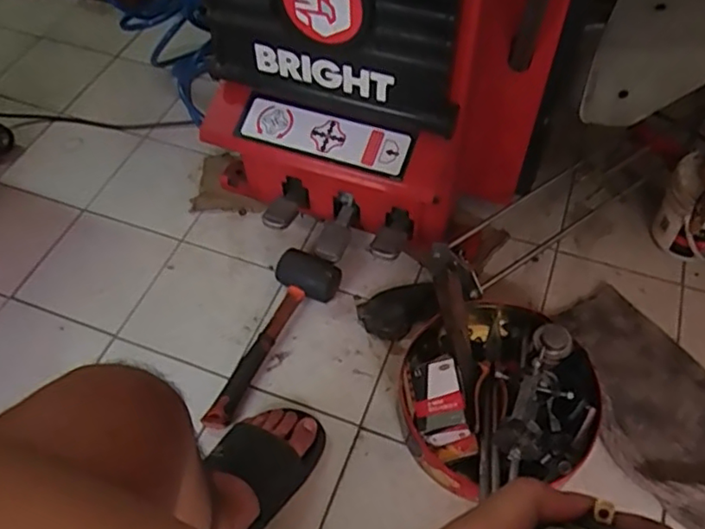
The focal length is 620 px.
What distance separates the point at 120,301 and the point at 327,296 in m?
0.335

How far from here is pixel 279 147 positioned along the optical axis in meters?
0.837

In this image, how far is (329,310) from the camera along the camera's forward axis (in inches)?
37.32

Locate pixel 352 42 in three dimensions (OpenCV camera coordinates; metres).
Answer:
(-0.001, -0.261, 0.725)

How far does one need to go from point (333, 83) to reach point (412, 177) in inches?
6.15

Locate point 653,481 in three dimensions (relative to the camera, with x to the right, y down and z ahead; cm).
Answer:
(37.8, 27.3, 77.3)

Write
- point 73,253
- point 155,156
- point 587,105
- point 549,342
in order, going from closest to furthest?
point 549,342
point 587,105
point 73,253
point 155,156

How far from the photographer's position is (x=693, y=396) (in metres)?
0.848

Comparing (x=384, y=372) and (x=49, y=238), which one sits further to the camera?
(x=49, y=238)

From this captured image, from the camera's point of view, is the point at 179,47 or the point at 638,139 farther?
the point at 179,47

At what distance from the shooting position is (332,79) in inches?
30.57

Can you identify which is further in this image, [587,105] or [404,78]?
[587,105]

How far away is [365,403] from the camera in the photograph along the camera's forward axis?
0.861 metres

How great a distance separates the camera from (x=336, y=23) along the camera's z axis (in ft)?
2.333

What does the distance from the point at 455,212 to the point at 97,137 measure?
0.695 metres

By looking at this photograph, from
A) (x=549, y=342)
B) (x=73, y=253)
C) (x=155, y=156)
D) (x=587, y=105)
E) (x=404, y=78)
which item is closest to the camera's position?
(x=404, y=78)

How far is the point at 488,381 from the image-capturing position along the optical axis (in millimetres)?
810

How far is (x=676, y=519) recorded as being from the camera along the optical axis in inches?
29.31

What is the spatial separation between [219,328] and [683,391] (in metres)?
0.671

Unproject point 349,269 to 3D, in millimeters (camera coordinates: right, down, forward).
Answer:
(-5, 7, 969)

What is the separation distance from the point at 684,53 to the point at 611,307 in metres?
0.365

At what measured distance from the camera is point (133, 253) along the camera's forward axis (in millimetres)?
1000

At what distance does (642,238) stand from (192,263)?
734 millimetres
